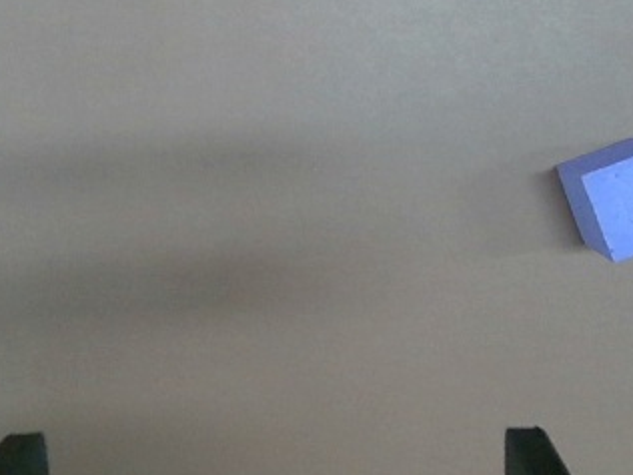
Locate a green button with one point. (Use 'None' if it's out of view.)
None
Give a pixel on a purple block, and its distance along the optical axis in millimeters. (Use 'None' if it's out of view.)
(627, 201), 489 mm
